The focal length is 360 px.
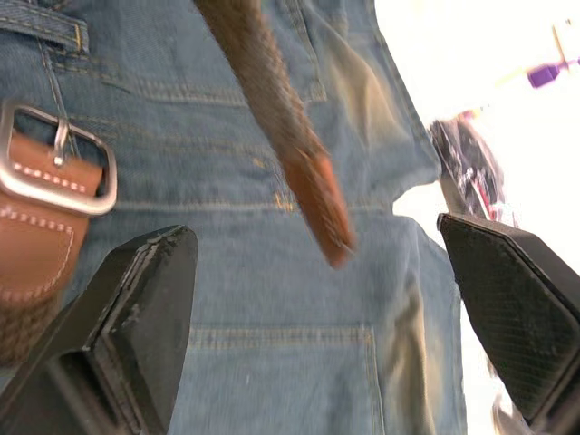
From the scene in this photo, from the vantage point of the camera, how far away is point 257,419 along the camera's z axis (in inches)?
7.71

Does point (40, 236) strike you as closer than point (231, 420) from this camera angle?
Yes

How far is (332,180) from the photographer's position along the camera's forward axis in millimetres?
91

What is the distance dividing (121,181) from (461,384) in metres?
0.407

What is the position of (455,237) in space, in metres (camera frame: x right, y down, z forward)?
(0.045, 0.006, 0.096)

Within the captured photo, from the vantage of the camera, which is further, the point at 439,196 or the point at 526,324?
the point at 439,196

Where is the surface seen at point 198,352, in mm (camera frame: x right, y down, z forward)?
(-46, 70, 180)

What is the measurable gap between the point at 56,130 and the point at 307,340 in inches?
7.26

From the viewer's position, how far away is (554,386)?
0.206ft

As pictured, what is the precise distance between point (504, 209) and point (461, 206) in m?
0.071

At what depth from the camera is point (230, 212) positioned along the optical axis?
21.3 cm

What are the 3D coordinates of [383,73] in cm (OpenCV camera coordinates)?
(11.9, -17.7, 45.0)

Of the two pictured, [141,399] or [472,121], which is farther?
[472,121]

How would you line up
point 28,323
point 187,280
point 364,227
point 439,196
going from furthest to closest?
point 439,196 → point 364,227 → point 28,323 → point 187,280

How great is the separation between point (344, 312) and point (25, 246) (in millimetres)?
208

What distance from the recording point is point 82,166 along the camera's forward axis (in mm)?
143

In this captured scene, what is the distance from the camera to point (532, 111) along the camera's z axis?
54.7 cm

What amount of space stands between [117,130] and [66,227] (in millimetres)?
65

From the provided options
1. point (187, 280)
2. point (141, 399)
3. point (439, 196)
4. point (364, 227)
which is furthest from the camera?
point (439, 196)

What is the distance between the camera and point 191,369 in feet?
0.574

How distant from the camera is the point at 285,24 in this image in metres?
0.304

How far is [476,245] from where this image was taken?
85mm

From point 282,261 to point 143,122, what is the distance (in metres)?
0.117
